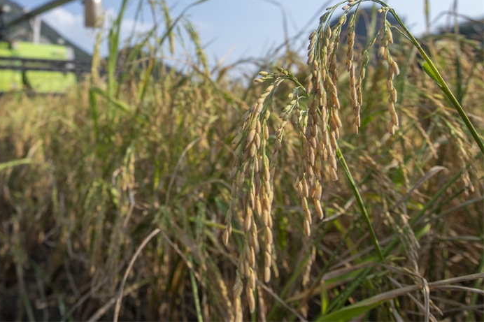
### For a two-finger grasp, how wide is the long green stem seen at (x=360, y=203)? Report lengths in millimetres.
3 millimetres

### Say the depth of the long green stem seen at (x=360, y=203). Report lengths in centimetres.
32.3 centimetres

